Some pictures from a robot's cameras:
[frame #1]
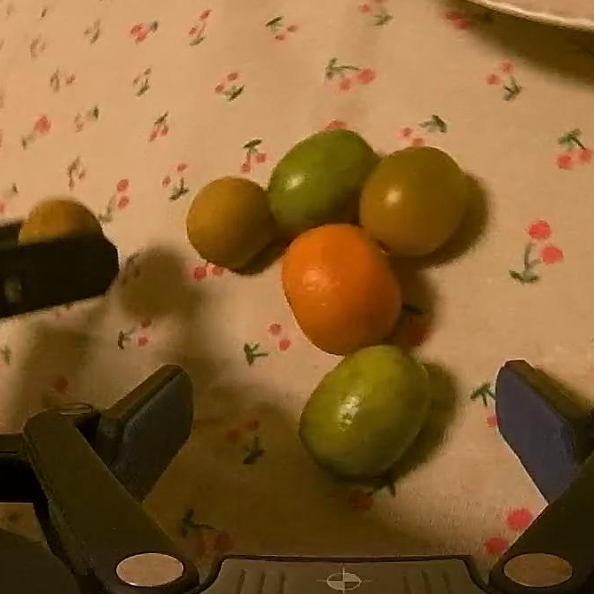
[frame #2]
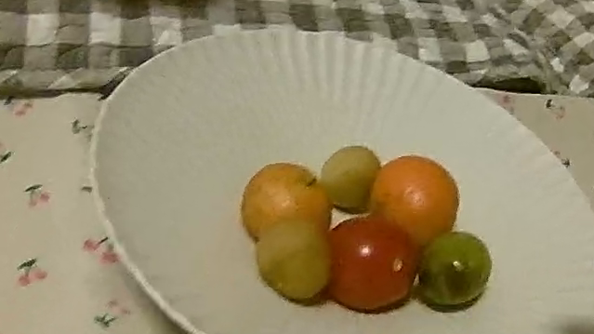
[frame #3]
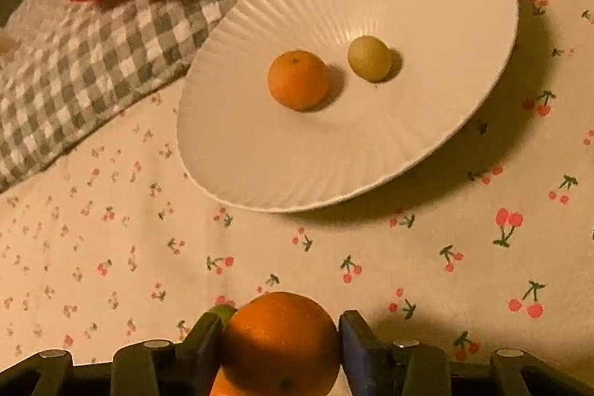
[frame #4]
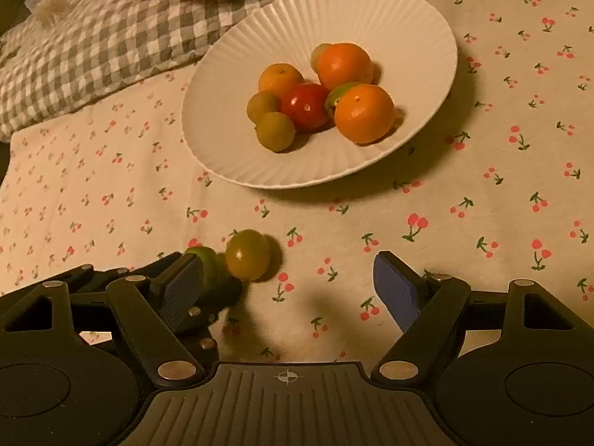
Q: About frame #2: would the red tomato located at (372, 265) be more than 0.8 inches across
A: yes
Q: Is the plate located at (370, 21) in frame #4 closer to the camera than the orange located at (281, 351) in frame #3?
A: no
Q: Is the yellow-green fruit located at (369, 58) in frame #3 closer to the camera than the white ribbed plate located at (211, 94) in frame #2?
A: yes
